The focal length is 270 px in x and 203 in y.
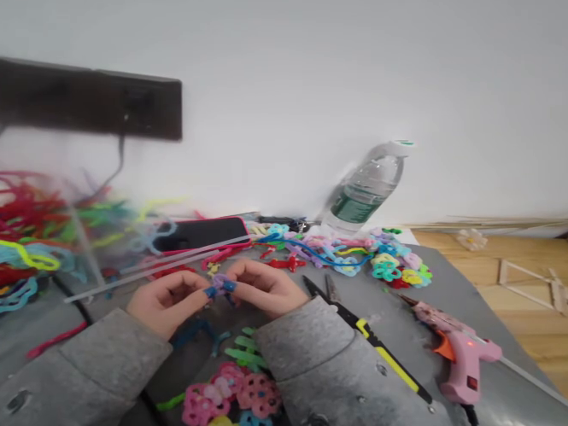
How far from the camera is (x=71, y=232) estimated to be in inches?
11.70

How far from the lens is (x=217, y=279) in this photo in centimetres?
25.9

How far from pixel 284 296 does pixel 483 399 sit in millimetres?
295

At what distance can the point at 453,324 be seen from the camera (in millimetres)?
352

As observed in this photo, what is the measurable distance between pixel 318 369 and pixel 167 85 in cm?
37.7

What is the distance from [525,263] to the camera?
0.584 metres

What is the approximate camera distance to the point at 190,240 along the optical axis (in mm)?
567

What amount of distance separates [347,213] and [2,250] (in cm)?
43.4

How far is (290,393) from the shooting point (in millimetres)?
217

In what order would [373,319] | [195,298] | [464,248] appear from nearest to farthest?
[195,298] → [373,319] → [464,248]

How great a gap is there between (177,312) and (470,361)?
329 mm

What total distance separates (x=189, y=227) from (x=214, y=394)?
410 mm

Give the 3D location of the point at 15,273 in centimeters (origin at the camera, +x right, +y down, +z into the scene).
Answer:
(-28.0, 8.4, 23.5)

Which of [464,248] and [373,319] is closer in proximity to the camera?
[373,319]

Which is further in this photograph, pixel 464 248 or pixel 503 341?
pixel 464 248

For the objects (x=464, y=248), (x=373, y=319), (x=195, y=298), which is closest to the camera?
(x=195, y=298)

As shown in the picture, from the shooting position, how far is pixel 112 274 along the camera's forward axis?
0.993 ft

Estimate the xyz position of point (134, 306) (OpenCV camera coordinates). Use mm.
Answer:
(-137, 113, 219)

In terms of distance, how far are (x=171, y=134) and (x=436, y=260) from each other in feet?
1.634

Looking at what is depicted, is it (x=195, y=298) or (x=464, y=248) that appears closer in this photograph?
(x=195, y=298)

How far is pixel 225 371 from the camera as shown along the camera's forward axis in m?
0.238

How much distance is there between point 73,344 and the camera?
19.0 centimetres

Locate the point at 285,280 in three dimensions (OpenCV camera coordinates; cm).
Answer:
(-0.1, 9.5, 27.8)
